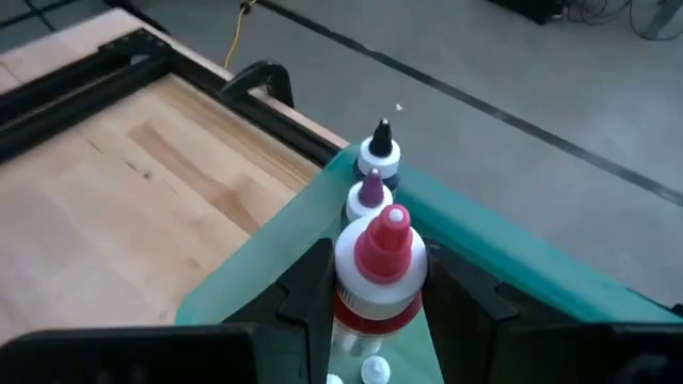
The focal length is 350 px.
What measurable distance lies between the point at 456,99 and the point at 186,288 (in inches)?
60.02

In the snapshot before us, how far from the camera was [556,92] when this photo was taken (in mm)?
1613

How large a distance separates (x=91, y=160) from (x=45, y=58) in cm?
21.5

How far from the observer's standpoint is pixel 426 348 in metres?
0.253

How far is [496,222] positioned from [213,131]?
0.293m

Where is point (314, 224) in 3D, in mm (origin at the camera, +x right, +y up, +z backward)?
(-24, -22, -256)

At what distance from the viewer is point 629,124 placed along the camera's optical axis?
4.897 feet

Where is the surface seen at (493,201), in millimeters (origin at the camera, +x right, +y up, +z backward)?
(529, -25, -1248)

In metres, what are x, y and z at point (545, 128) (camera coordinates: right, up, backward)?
(0.847, 0.280, -1.467)

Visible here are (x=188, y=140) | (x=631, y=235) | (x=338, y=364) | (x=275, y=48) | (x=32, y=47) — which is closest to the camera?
(x=338, y=364)

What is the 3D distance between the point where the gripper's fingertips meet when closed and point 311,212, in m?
0.145

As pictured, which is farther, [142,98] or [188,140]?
[142,98]

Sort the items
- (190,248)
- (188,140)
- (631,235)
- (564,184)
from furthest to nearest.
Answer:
(564,184) > (631,235) > (188,140) > (190,248)

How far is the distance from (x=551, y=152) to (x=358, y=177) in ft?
4.655

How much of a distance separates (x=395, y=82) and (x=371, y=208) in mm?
1551

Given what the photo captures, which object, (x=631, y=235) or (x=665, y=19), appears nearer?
(x=631, y=235)

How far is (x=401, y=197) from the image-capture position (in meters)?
0.287

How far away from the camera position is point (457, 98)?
61.92 inches

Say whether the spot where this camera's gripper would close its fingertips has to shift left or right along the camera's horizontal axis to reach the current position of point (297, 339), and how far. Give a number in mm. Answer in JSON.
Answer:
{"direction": "left", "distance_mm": 18}

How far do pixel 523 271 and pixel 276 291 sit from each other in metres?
0.239

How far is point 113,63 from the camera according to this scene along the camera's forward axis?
416mm

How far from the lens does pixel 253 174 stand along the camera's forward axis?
338mm

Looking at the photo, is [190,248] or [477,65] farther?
[477,65]

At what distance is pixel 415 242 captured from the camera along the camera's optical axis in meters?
0.097

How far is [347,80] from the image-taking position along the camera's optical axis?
5.401ft

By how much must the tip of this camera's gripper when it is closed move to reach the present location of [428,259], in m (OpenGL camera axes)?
(0.011, 0.001, 0.017)

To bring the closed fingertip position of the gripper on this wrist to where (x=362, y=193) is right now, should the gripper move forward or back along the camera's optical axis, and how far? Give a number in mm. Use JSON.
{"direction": "forward", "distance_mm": 87}
